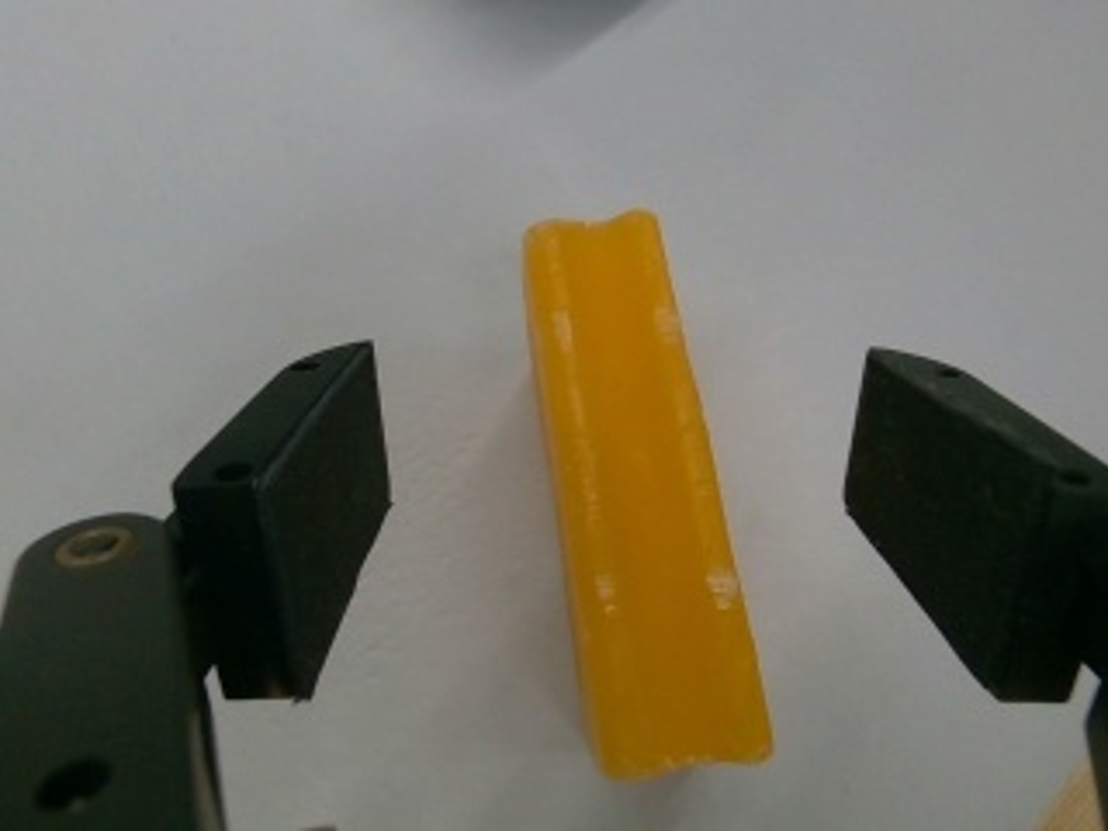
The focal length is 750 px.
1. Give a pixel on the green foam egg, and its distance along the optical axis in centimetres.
can't see any green foam egg
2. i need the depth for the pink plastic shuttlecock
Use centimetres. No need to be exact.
not in this picture
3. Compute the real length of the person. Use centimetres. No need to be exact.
no person in this image
